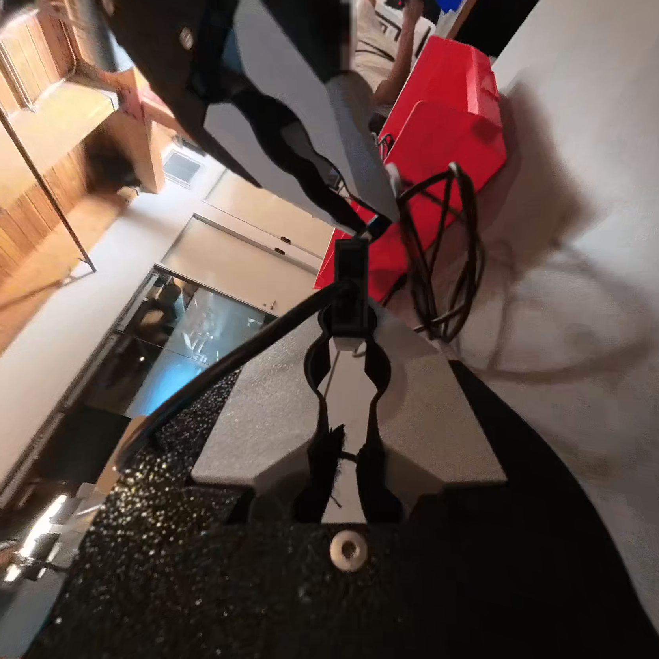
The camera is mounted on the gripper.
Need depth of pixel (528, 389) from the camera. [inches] approximately 7 inches
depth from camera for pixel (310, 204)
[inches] approximately 7 inches
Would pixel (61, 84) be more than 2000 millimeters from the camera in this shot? yes
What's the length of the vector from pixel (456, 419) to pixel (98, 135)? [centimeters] approximately 508 centimeters
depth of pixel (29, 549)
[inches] approximately 50 inches
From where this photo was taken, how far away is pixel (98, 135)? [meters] approximately 3.79 meters
